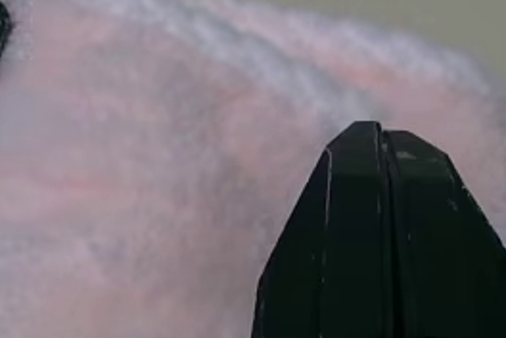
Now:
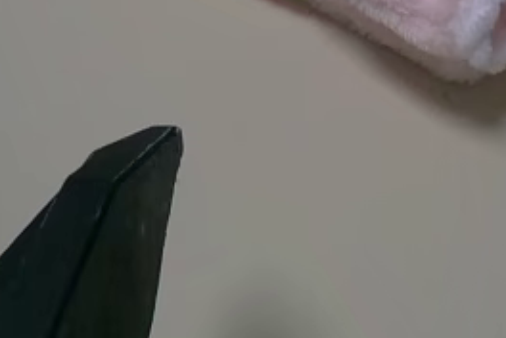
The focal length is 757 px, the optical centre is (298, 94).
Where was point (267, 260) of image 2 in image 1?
out of view
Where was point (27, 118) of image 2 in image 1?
out of view
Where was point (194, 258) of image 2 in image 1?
out of view
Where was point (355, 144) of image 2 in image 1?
out of view
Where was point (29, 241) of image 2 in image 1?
on the gripper
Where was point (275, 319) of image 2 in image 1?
out of view
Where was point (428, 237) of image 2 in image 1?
out of view
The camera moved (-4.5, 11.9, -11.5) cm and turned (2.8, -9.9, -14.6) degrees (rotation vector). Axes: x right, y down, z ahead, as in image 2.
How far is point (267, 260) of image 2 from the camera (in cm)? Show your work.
In image 1: out of view, so can't triangulate
Estimated depth ≈ 16.3 cm
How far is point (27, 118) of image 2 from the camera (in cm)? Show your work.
In image 1: out of view, so can't triangulate
Estimated depth ≈ 18.7 cm
